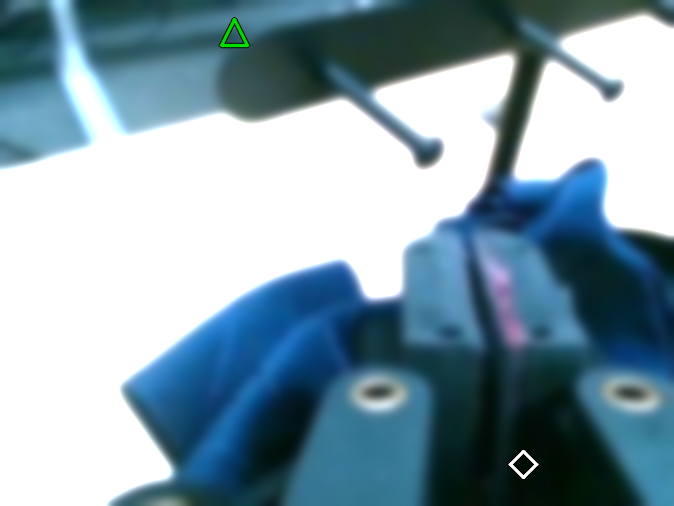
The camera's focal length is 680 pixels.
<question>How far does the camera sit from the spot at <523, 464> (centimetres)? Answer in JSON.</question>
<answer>{"estimate_cm": 7.9}</answer>
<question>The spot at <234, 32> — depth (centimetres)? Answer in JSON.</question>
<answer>{"estimate_cm": 185.1}</answer>
